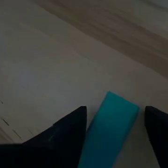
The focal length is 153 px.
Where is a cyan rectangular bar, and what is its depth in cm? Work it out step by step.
Location: (108, 123)
Opposite edges: (89, 127), (123, 143)
Apparent size = √((123 − 89)² + (143 − 127)²) = 38 px
Physical size ≈ 2.6 cm
Depth = focal length × physical size ÷ apparent size = 153 × 2.6 ÷ 38 = 10.5 cm
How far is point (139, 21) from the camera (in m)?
0.121
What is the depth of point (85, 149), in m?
0.101
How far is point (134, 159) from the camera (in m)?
0.103
